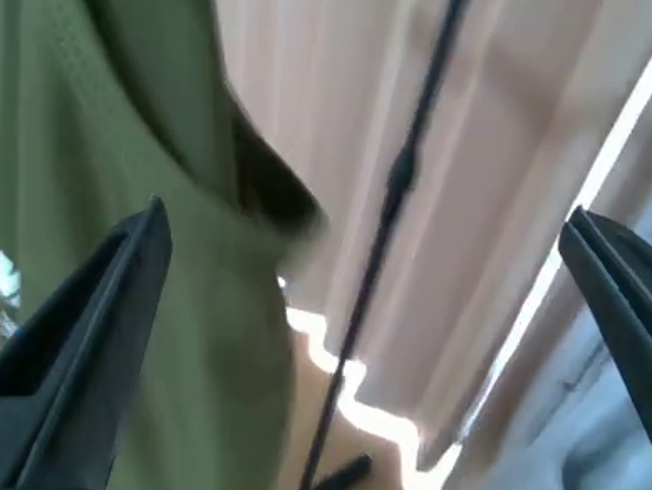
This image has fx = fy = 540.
> Is pixel <496, 244> set back farther from the camera than pixel <512, 56>?
yes
> Say the depth of pixel <572, 133>.
Approximately 70.4 centimeters.
> How far from the camera would you say pixel <399, 116> is?
It's 91.7 centimeters away.
> If I'm looking through this camera, how far away is pixel <433, 178>?
The camera is 92.3 centimeters from pixel <433, 178>.
> What's the range from the camera to pixel <527, 140>?
Depth: 76.0 centimeters.
> How far apart are pixel <523, 282> and pixel <512, 56> in real space, point to point?
Close to 33.9 centimeters.
> Estimate how far pixel <433, 178> lies from pixel <399, 116> in the physical scene.
Close to 11.9 centimeters.
> please estimate depth for pixel <523, 282>
Roughly 84.8 centimeters.
